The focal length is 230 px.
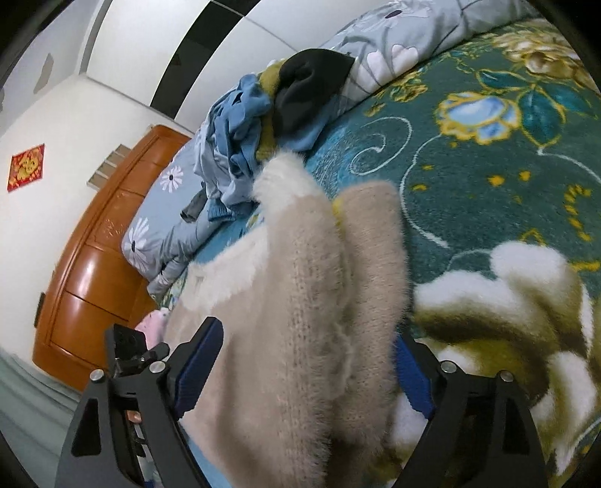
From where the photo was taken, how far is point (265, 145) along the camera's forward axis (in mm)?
290

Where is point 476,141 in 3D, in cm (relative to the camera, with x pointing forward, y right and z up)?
(10.5, 11.8, 7.8)

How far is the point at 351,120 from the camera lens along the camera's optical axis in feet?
0.830

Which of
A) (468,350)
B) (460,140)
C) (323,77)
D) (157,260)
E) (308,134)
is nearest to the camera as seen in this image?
(468,350)

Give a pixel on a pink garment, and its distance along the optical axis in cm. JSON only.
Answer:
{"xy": [154, 323], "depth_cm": 53.5}

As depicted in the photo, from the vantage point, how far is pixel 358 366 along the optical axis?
3.62 inches

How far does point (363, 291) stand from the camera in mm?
109

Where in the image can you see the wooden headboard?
(94, 263)

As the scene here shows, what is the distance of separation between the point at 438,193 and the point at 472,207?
28 mm

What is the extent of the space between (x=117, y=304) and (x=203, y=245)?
654 millimetres

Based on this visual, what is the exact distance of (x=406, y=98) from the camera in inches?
7.20

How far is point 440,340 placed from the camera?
0.087 meters

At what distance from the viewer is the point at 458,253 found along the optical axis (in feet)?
0.323

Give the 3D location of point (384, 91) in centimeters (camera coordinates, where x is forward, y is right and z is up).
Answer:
(22.1, 10.7, 21.0)

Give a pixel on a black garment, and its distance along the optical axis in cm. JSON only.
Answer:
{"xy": [312, 83], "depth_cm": 22.8}

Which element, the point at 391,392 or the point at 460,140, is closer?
the point at 391,392

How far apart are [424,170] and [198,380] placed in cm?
18.2

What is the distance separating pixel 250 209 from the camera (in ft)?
1.327

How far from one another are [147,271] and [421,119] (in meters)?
1.034

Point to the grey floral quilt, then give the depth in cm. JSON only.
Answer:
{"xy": [158, 233], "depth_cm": 75.1}
